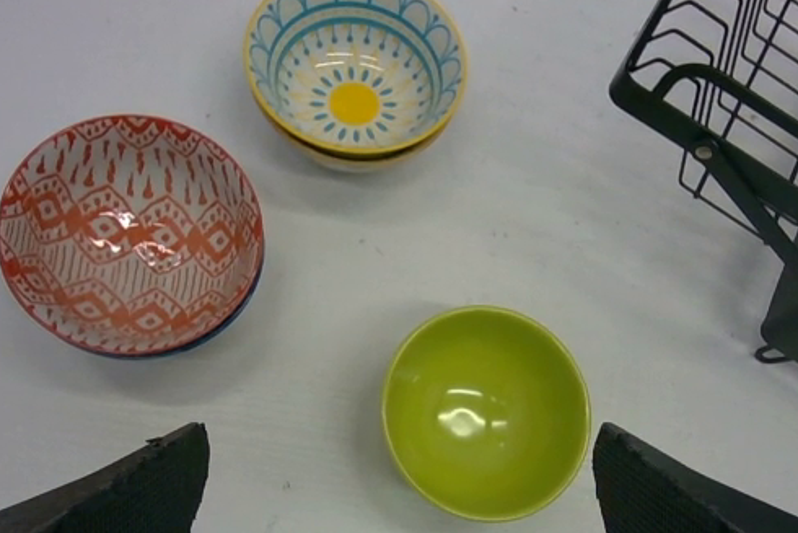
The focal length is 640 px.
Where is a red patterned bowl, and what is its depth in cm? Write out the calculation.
Position in the image: (131, 222)
Edges: (130, 116), (130, 356)
Size in the image = 356 - 116 = 240 px
Actual size ≈ 11.9 cm
Distance from the camera = focal length · actual size / size in the image = 640 · 11.9 / 240 = 31.7 cm
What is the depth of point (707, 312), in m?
0.439
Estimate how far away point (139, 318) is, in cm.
33.1
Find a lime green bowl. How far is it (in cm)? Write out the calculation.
Position in the image: (486, 396)
Edges: (486, 307), (486, 520)
Size in the image = 520 - 307 = 213 px
Actual size ≈ 11.1 cm
Distance from the camera = focal length · actual size / size in the image = 640 · 11.1 / 213 = 33.4 cm
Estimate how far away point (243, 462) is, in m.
0.352
